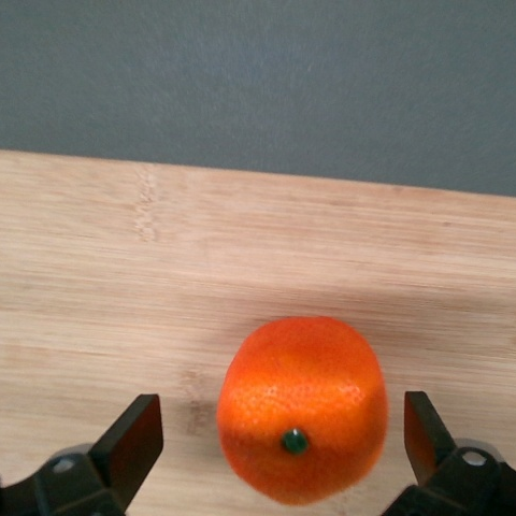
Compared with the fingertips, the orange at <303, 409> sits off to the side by 0.3 inches right.
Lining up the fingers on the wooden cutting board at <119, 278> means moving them 3.1 inches left and 2.0 inches up.
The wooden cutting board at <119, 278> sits 7.6 inches from the camera.
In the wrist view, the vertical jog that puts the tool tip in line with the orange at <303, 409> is 0.6 inches up.
